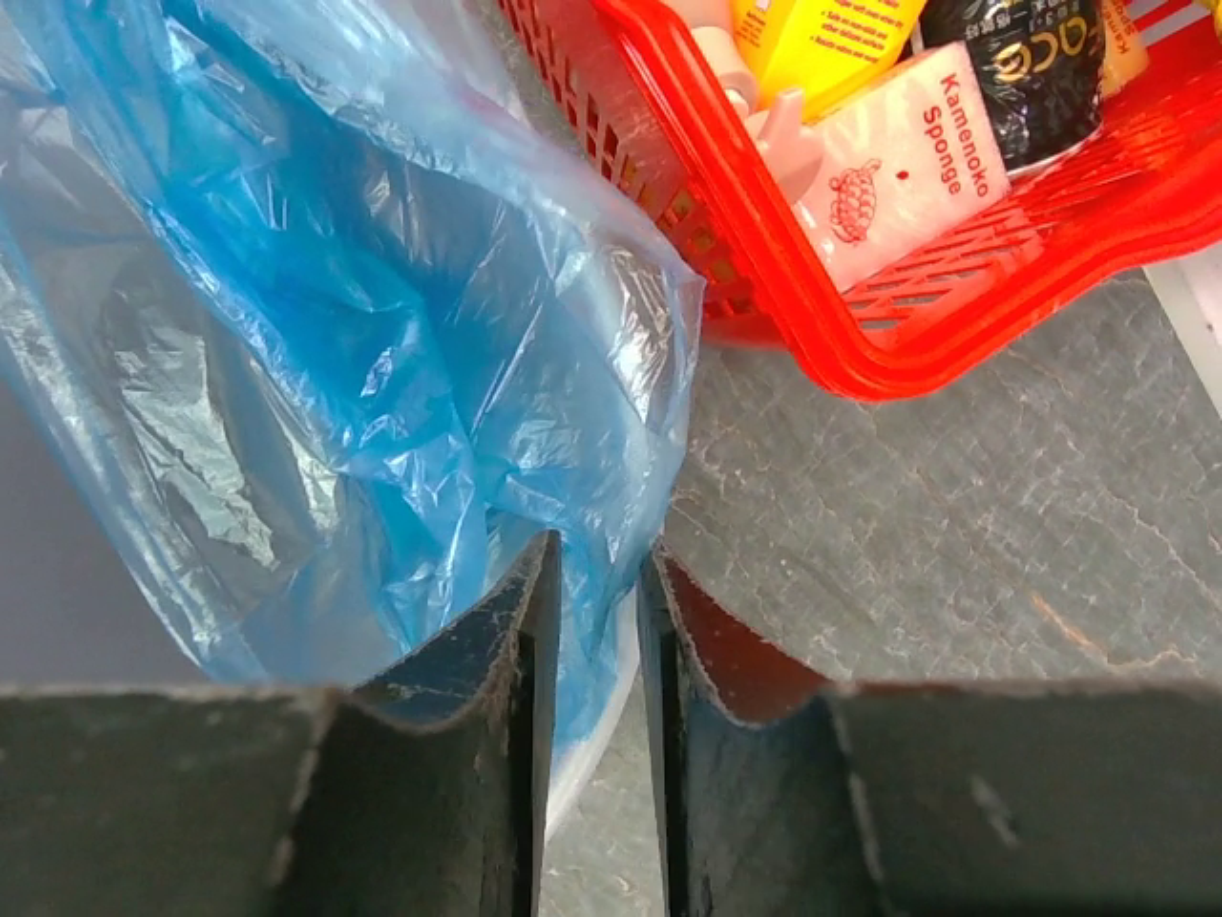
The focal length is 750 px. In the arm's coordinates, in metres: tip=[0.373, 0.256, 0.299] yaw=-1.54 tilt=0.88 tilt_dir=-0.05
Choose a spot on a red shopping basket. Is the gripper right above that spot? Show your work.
Red shopping basket: pixel (1135, 199)
Where the gripper would land: (588, 537)
Error right in the picture ≈ 0.161 m
Error up in the picture ≈ 0.092 m
Picture right, in the arm's axes = (cos(yaw), sin(yaw)) = (cos(-1.54), sin(-1.54)) = (0.031, -1.000)
Picture up, in the arm's axes = (-sin(yaw), cos(yaw)) = (1.000, 0.031)
Move = error right · picture right + error up · picture up = 0.161 · (0.031, -1.000) + 0.092 · (1.000, 0.031) = (0.097, -0.158) m
Goal = tip + move = (0.373, 0.256) + (0.097, -0.158) = (0.470, 0.098) m
Distance to move = √(0.097² + (-0.158)²) = 0.185 m
Lined up (within 0.02 m)? 0.185 ≥ 0.02, so no
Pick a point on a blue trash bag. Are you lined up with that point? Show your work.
Blue trash bag: pixel (340, 339)
Where the gripper would land: (588, 537)
Error right in the picture ≈ -0.063 m
Error up in the picture ≈ 0.051 m
Picture right, in the arm's axes = (cos(yaw), sin(yaw)) = (cos(-1.54), sin(-1.54)) = (0.031, -1.000)
Picture up, in the arm's axes = (-sin(yaw), cos(yaw)) = (1.000, 0.031)
Move = error right · picture right + error up · picture up = -0.063 · (0.031, -1.000) + 0.051 · (1.000, 0.031) = (0.049, 0.065) m
Goal = tip + move = (0.373, 0.256) + (0.049, 0.065) = (0.422, 0.321) m
Distance to move = √(0.049² + 0.065²) = 0.081 m
Lined up (within 0.02 m)? 0.081 ≥ 0.02, so no
